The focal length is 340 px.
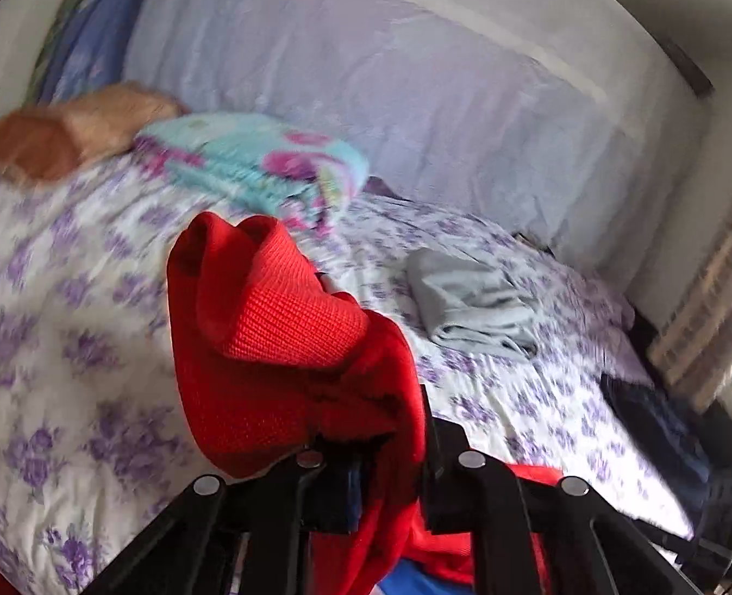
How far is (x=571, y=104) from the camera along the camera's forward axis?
0.739m

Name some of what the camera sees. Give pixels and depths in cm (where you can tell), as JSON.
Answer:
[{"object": "lavender-covered headboard", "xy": [392, 97], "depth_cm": 79.6}, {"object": "red pants", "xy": [271, 349]}]

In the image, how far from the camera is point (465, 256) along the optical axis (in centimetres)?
82.3

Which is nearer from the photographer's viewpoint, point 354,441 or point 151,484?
point 354,441

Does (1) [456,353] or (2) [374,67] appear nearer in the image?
(1) [456,353]

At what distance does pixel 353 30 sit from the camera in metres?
0.692

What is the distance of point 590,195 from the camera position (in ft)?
2.746

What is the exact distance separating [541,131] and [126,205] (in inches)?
39.36

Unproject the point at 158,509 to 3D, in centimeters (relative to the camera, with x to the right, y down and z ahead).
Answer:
(-12.7, 12.2, 14.0)

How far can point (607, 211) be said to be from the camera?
859 mm

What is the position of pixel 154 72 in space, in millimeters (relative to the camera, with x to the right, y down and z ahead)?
(-658, -691, 693)

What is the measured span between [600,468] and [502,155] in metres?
0.813

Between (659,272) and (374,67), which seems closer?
(374,67)

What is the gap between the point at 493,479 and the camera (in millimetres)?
65

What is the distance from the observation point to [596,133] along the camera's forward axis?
76.2 cm

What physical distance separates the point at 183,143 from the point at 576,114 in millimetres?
1028

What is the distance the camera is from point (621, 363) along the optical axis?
0.777 meters

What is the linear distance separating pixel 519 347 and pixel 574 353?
287 millimetres
